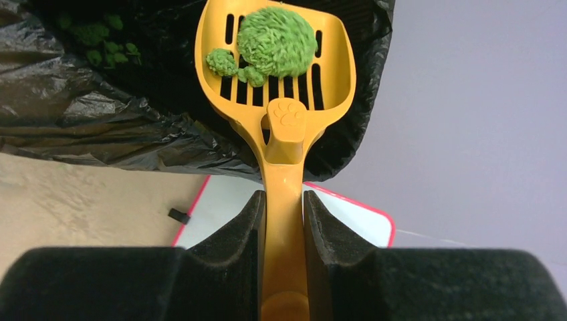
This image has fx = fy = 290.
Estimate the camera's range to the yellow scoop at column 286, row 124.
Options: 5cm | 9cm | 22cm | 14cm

14cm

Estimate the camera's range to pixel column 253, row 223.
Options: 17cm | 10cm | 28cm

10cm

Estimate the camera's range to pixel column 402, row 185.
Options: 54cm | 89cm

54cm

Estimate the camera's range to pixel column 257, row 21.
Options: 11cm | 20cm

20cm

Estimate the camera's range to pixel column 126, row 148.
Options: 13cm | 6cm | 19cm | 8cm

13cm

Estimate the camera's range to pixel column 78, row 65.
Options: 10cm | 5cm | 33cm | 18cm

10cm

